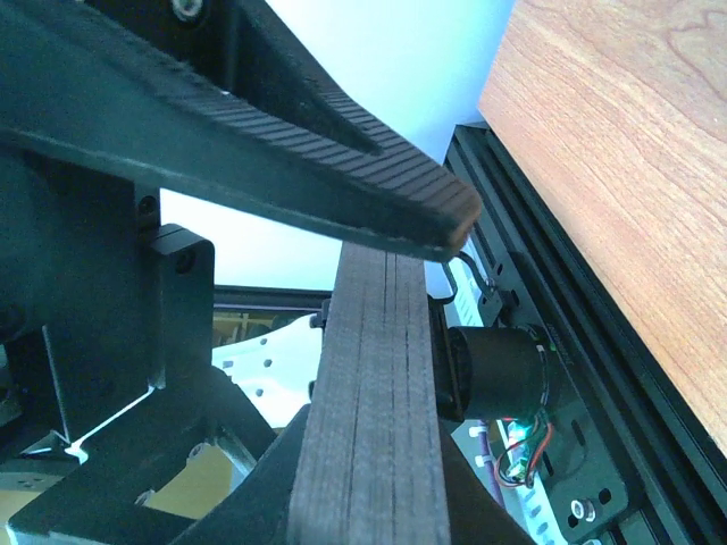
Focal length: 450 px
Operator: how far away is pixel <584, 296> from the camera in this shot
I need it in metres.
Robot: Roughly 0.286 metres
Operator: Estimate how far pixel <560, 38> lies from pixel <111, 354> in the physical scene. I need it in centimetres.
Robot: Roughly 33.8 centimetres
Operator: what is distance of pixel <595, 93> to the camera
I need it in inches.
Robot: Roughly 10.6 inches
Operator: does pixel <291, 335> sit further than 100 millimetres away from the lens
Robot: Yep
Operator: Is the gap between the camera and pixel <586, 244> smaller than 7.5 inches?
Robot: Nope
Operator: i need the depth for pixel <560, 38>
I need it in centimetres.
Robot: Roughly 31.0 centimetres
